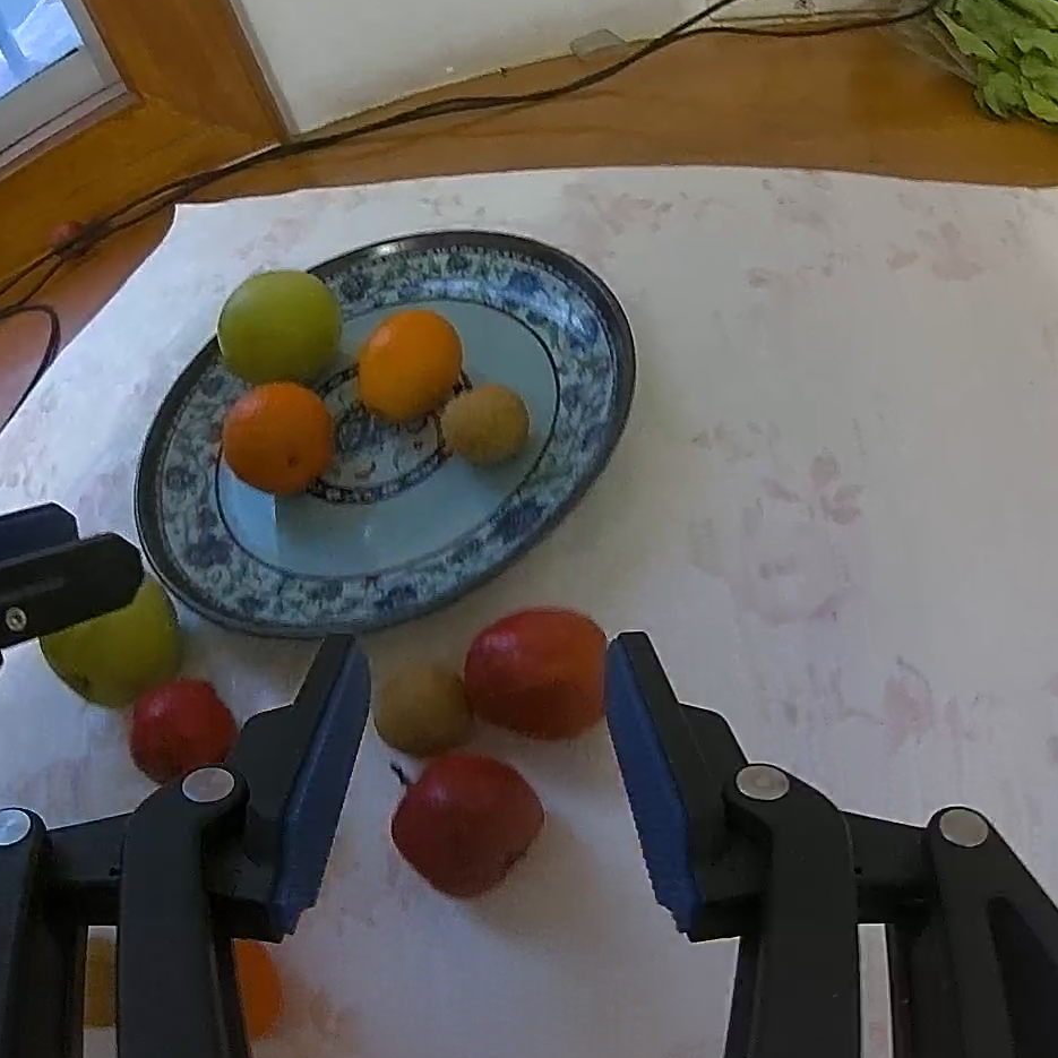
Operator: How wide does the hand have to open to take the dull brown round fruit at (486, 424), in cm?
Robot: Best guess: 2.6 centimeters.
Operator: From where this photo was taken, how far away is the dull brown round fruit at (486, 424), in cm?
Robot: Somewhere near 19.5 centimeters.
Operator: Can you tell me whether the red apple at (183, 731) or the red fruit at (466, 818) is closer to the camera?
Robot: The red fruit is in front.
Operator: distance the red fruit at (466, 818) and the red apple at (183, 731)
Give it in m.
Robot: Just about 0.077 meters.
